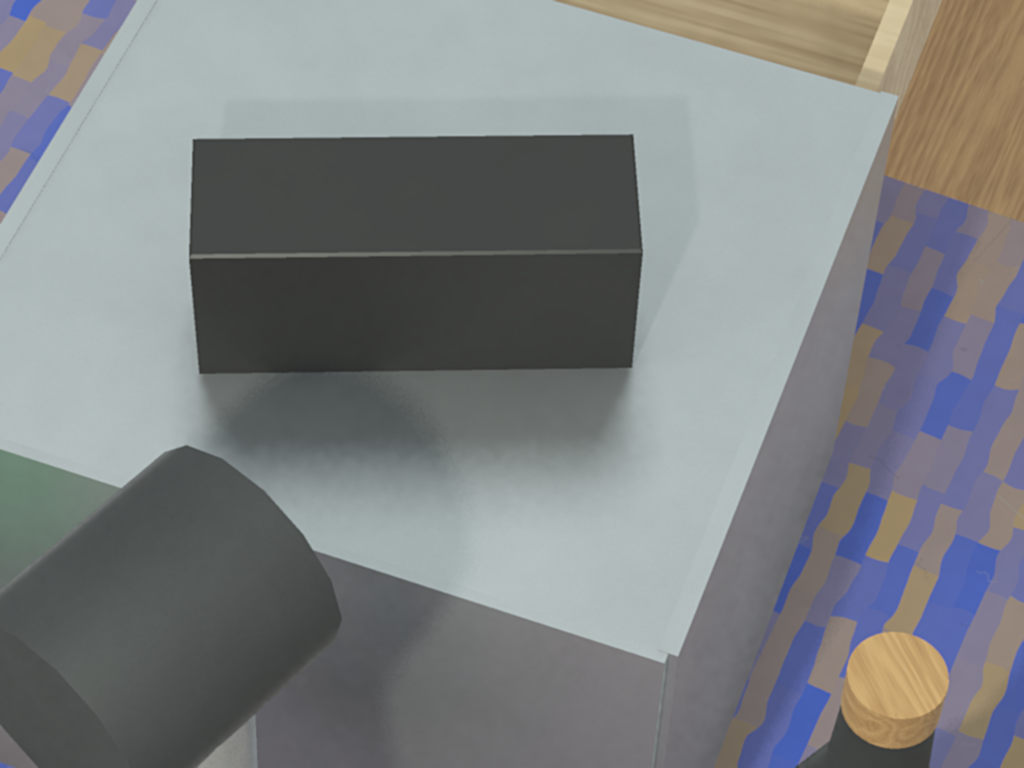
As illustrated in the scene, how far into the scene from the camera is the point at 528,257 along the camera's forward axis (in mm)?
963

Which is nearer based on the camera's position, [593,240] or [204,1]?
[593,240]

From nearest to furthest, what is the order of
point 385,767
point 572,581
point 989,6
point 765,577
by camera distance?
point 572,581, point 385,767, point 765,577, point 989,6

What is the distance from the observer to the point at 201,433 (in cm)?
99.1

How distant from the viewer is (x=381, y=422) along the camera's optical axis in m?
0.995

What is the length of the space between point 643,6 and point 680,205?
212mm

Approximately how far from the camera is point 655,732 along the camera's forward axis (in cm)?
97.7

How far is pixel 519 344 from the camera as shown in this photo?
998mm

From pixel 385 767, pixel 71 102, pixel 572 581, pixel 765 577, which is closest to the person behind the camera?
pixel 572 581

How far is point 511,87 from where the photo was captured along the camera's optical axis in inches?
42.66

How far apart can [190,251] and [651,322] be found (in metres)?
0.159

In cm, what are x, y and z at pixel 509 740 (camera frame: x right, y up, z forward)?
(-0.1, -11.6, 101.3)

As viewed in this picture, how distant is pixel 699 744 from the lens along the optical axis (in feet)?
3.565

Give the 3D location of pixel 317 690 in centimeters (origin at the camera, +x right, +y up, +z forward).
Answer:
(-6.4, -10.1, 103.2)

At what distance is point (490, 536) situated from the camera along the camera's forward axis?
3.183 ft

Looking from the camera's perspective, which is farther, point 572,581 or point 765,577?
point 765,577

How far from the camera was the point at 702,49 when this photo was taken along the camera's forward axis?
1.097 meters

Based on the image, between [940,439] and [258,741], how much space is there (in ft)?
1.097

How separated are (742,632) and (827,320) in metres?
0.120

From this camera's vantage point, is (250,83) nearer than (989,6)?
Yes

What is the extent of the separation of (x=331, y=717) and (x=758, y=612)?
0.188m

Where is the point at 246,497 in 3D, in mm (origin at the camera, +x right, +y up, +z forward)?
(-66, -28, 774)

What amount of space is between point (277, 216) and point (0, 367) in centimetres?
11.0
